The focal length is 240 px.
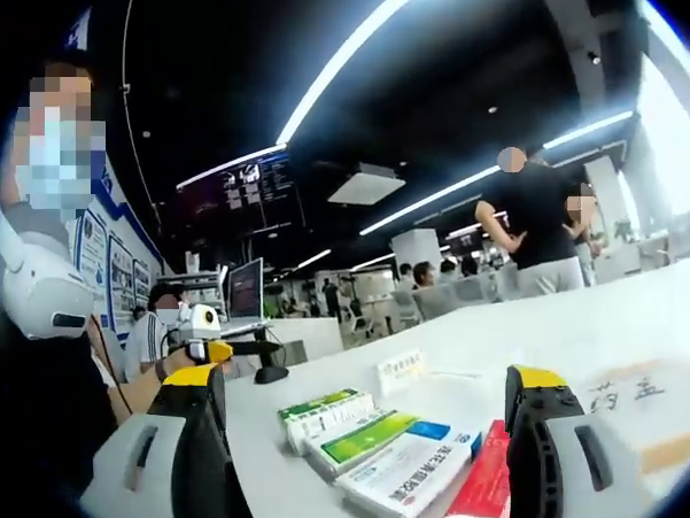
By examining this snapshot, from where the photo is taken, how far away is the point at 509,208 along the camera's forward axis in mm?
1206

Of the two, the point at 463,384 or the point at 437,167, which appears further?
the point at 437,167

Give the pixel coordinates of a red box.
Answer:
[481, 493]

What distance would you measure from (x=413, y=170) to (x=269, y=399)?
3.90m

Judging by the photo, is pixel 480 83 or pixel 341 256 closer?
pixel 480 83

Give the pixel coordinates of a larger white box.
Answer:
(413, 478)

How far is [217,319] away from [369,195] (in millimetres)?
3669

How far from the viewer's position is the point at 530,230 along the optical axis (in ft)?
3.69

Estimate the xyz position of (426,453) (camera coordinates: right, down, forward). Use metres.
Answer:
(0.071, 0.179, 0.161)

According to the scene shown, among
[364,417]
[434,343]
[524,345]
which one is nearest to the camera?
[364,417]

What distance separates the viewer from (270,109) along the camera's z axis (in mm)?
2031

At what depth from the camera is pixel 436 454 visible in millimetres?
155

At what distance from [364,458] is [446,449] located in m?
0.08

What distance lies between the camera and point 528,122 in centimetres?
243.9

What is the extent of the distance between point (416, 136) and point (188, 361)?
11.203 feet

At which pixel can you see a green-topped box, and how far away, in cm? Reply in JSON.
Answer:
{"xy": [327, 416], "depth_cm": 25.9}

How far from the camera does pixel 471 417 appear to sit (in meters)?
0.24

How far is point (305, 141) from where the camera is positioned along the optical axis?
2.77 metres

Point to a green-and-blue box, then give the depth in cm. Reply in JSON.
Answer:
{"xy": [373, 438], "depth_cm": 21.1}

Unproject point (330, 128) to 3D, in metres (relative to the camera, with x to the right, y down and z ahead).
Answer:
(-0.200, -1.572, 2.624)

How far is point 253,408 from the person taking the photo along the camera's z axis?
1.296 feet
